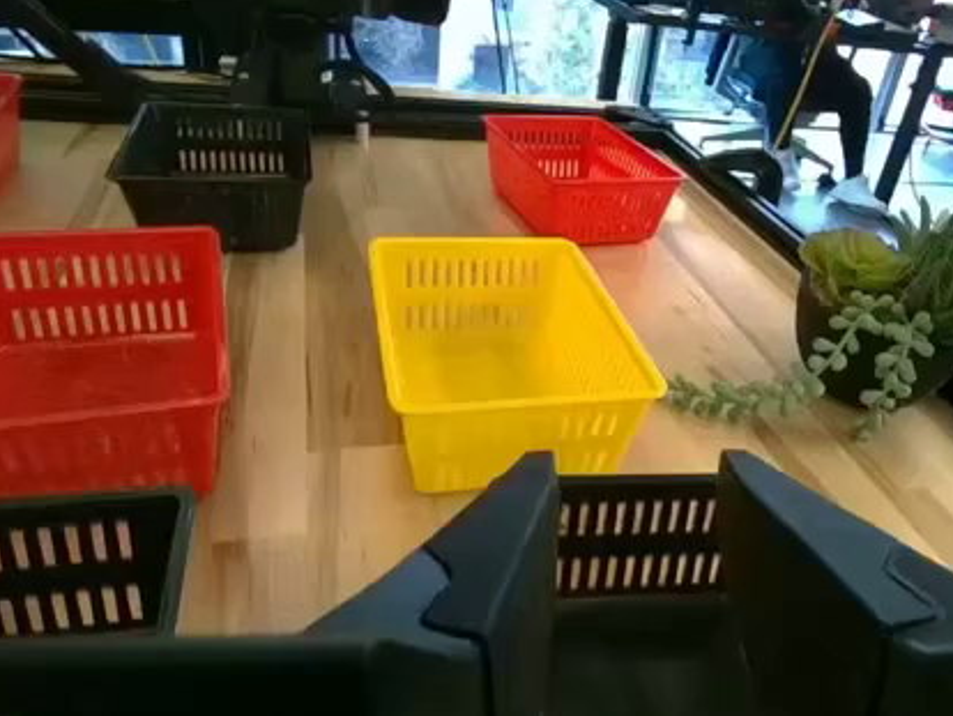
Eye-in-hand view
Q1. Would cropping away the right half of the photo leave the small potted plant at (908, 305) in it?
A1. no

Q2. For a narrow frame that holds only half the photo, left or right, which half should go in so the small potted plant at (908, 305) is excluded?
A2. left

